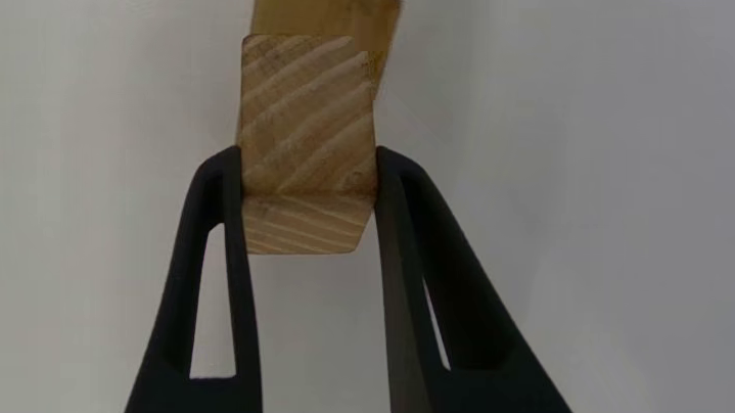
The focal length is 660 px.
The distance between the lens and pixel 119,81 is 19.3 centimeters.
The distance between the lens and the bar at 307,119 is 12.5 centimeters.
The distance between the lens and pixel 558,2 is 20.5 centimeters.
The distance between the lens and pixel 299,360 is 23.1 centimeters.
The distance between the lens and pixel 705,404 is 25.8 centimeters.
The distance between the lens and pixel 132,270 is 21.2 centimeters.
